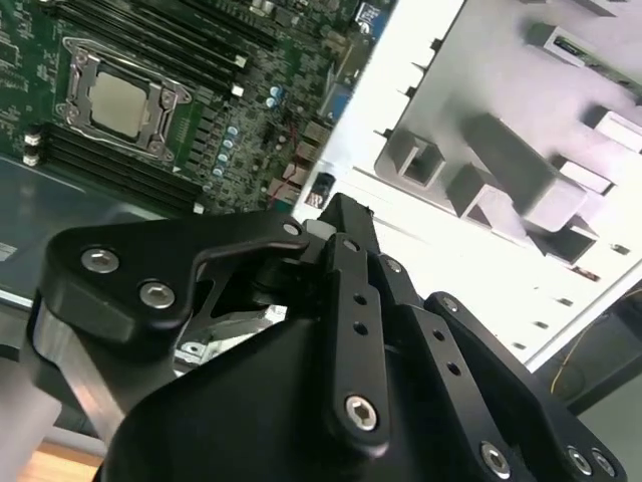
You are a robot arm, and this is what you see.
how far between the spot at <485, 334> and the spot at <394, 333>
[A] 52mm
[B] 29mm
B
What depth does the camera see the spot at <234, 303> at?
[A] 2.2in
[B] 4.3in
B
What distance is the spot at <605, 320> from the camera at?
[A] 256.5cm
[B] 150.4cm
B
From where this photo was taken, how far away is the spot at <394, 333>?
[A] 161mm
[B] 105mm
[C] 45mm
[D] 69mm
B
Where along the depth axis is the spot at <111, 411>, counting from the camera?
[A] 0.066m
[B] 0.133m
A
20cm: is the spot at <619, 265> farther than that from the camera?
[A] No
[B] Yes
B
